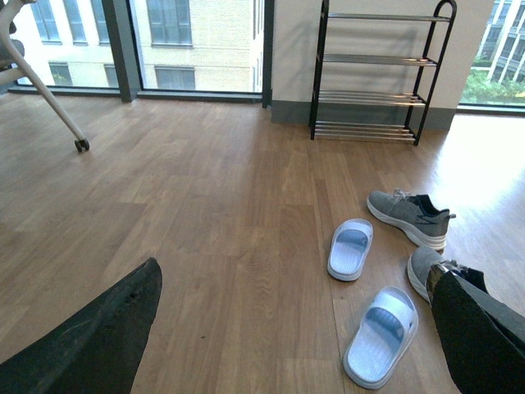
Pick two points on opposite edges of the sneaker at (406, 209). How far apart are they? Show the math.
Actual size ≈ 23.1 cm
Edges: (379, 191), (445, 235)
Size in pixels = √((445 − 379)² + (235 − 191)²) = 79 px
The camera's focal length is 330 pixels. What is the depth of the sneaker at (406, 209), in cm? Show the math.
Depth = focal length × actual size / size in pixels = 330 × 23.1 / 79 = 96.5 cm
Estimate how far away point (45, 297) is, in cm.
69.5
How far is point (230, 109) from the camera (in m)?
1.884
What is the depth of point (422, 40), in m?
1.459
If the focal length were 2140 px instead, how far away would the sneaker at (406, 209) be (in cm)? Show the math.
Depth = focal length × actual size / size in pixels = 2140 × 23.1 / 79 = 625.7 cm
